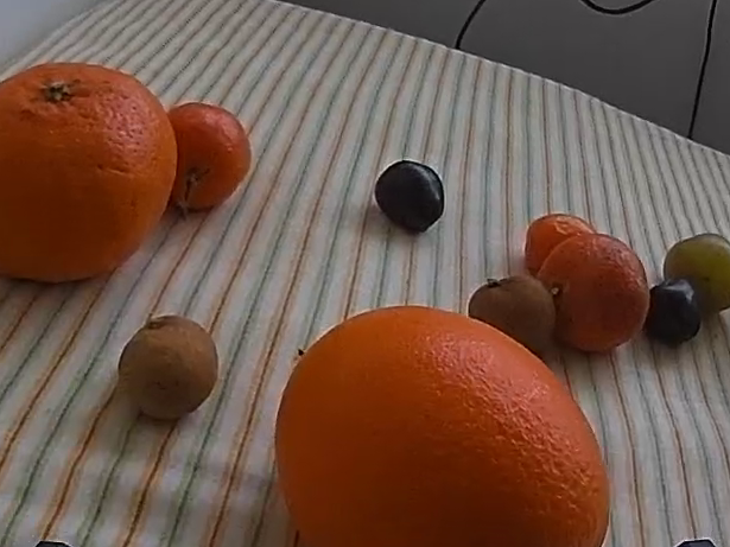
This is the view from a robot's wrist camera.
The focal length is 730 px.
[request] Sweeping a ruler's edge top-to-bottom across the picture, which object does it meet first, the brown fruit at (169, 364) or the small mandarin at (210, 154)?
[reply] the small mandarin
[request] If the robot must leave behind whichever item appears nearer the top of the photo, which of the brown fruit at (169, 364) or the small mandarin at (210, 154) does it take?
[reply] the brown fruit
